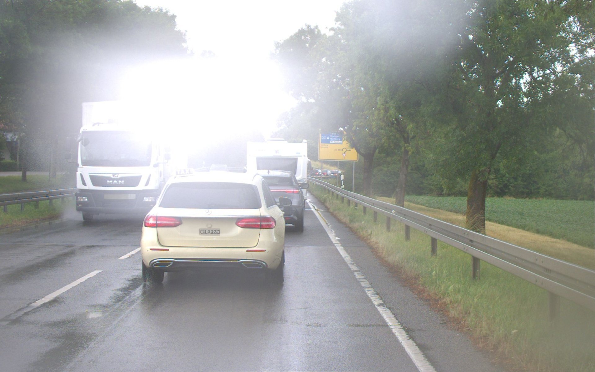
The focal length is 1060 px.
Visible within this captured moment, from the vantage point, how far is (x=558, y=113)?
25.9 metres

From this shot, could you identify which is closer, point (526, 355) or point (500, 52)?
point (526, 355)

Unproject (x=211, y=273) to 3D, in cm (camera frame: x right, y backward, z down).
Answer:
(-104, -1308, 112)

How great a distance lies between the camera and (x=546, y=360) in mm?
8044

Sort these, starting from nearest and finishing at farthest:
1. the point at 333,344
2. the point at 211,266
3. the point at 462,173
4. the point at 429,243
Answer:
1. the point at 333,344
2. the point at 211,266
3. the point at 429,243
4. the point at 462,173

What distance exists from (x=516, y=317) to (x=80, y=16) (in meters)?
45.6

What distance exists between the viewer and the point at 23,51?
51.2 metres

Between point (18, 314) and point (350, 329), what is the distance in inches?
139

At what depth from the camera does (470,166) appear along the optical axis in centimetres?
2741

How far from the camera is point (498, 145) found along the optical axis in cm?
2751

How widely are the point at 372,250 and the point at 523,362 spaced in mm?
12196

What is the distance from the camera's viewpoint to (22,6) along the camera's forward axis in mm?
49273

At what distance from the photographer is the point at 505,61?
26.4m

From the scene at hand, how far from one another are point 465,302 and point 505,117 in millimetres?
16641

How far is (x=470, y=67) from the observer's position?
29.8 metres

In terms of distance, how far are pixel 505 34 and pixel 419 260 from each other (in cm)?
1179

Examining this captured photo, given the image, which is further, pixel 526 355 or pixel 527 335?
pixel 527 335

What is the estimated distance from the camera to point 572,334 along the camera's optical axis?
30.4 feet

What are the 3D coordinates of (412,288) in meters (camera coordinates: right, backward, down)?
(1.51, -13.64, 1.35)

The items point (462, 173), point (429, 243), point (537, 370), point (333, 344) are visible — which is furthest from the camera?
point (462, 173)

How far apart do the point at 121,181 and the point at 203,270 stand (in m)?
18.0

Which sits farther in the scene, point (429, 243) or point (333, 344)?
point (429, 243)

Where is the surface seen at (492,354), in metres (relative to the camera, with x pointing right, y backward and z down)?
(1.62, -8.72, 1.40)
